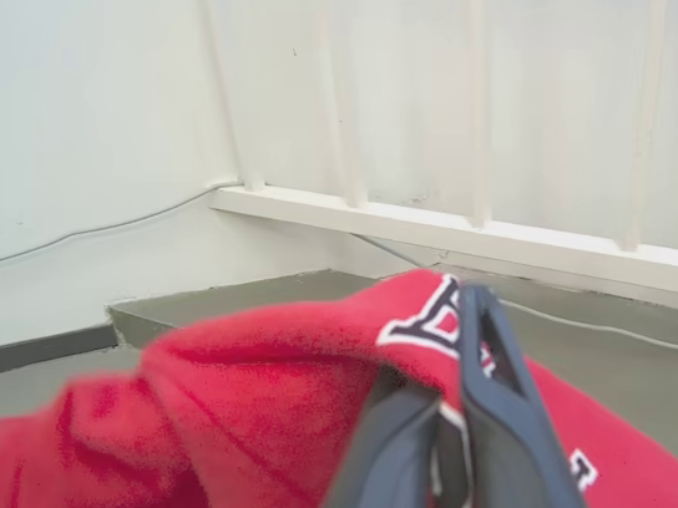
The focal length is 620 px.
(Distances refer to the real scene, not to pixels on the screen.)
The estimated distance from point (426, 34) to point (553, 204) is 34.9 centimeters.
In camera coordinates, point (512, 8) has a depth of 88.4 centimeters.
The depth of point (553, 204) is 98.3 centimeters.
The depth of point (534, 482) is 6.4 centimeters.
As far as I can tell, point (426, 34) is 97.3 centimeters from the camera.
The distance between the lens and point (176, 237) is 105.8 centimeters.
